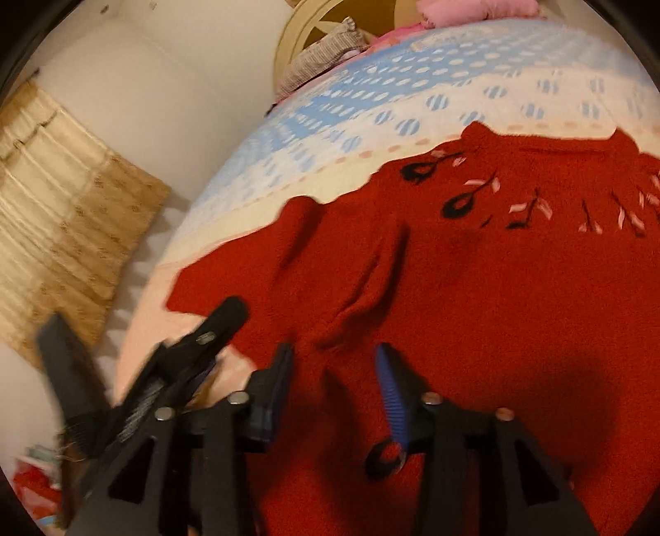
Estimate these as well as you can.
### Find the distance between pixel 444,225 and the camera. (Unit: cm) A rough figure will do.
13 cm

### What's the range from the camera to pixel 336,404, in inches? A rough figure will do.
5 in

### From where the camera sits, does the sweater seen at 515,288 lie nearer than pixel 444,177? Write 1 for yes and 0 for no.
1

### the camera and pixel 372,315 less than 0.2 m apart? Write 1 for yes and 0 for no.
1

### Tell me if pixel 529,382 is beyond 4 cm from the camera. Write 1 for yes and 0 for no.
1

